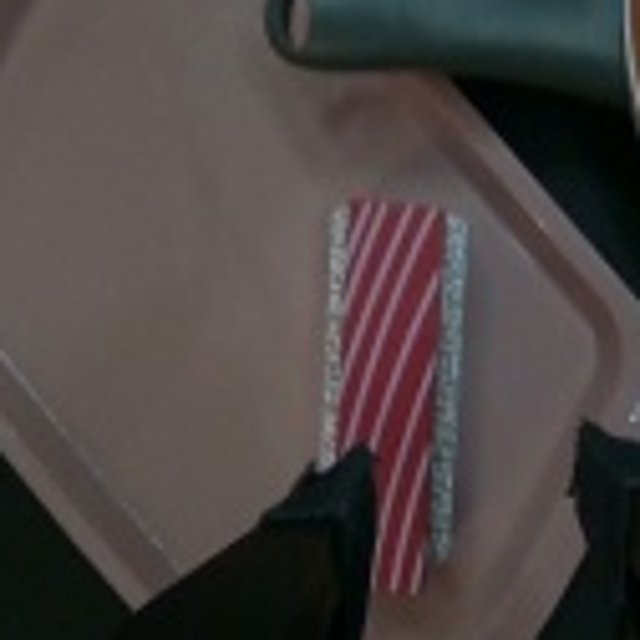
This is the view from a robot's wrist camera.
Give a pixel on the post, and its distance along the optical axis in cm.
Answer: I can't find the post in this picture.
